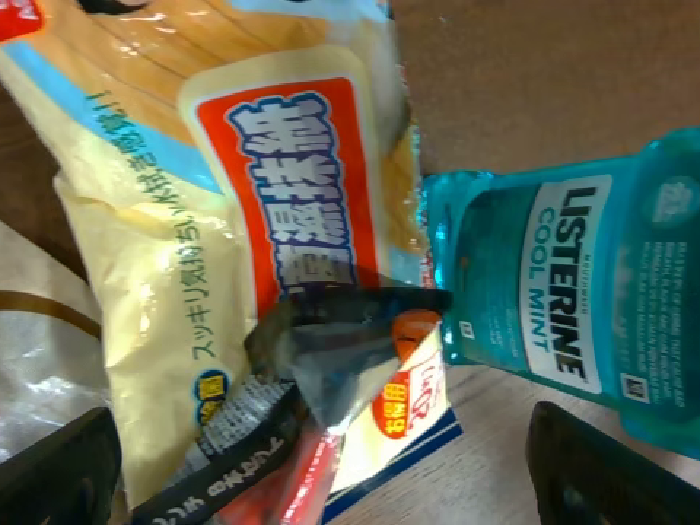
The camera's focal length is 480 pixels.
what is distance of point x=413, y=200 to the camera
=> 132 mm.
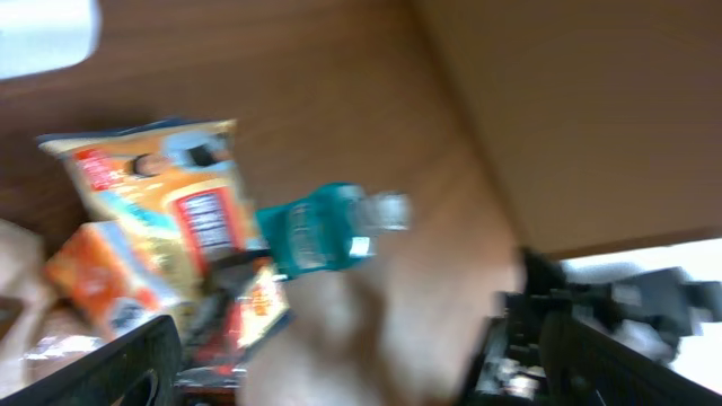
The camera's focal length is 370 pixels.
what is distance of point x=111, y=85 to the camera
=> 316 mm.
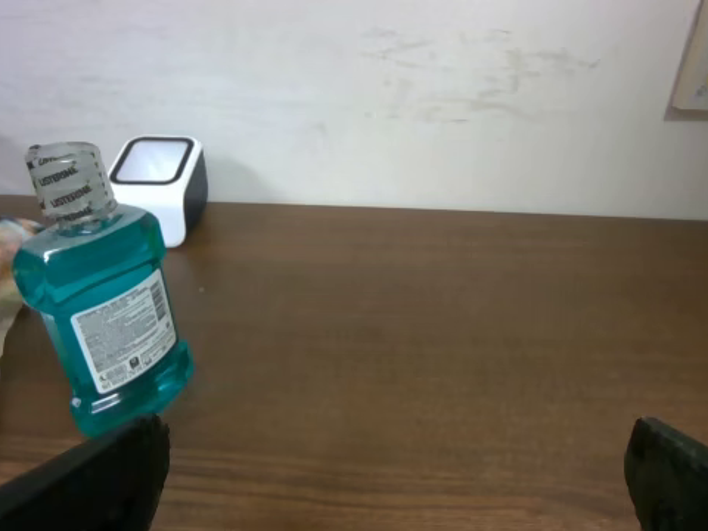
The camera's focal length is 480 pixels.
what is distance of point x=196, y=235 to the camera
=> 567 mm.
